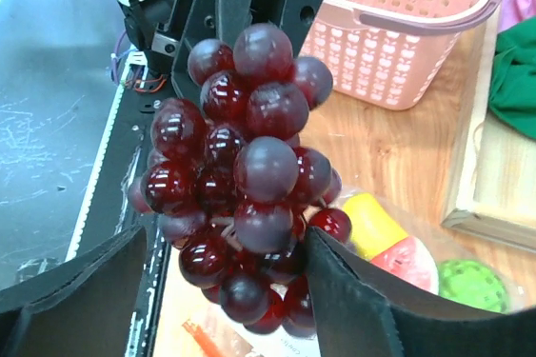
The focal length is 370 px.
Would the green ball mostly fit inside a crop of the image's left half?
no
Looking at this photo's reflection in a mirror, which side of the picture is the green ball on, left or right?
left
